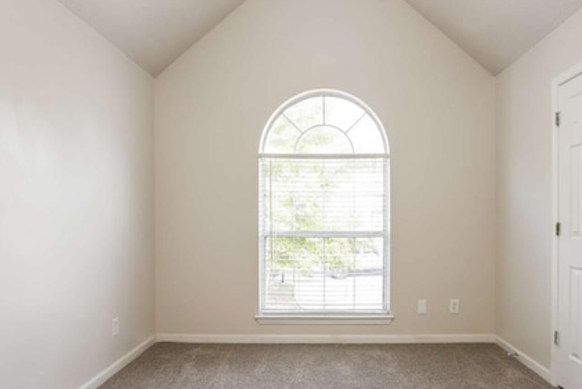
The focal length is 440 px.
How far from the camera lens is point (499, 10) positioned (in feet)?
10.7

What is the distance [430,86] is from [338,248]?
1.72 m

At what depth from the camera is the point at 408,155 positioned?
4.05 metres

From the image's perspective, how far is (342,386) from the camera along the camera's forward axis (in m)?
2.94

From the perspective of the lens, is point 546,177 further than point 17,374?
Yes

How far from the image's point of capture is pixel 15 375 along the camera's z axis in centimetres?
225

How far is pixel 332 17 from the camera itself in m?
4.17

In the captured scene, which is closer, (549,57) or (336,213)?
(549,57)

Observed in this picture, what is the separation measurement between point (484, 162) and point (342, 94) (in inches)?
57.2

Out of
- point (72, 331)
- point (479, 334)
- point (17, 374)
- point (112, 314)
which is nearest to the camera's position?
point (17, 374)

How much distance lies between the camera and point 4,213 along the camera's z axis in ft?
7.36

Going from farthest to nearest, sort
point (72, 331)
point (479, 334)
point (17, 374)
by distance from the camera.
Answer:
point (479, 334) → point (72, 331) → point (17, 374)

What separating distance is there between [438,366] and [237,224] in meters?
2.10

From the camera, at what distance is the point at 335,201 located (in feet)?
13.7

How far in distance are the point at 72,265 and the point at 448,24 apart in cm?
350

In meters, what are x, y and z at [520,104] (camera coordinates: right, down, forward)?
(1.87, -0.73, 3.56)

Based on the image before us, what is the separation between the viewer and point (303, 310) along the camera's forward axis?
4.09 m

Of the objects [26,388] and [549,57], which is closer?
[26,388]

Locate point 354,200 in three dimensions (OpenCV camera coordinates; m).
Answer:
(0.61, 0.06, 4.15)

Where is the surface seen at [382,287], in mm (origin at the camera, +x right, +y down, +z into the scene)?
(866, 877, 4096)

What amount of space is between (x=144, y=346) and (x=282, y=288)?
1.30 m

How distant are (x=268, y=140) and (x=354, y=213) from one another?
1.06 metres

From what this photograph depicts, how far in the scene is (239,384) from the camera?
9.93 feet
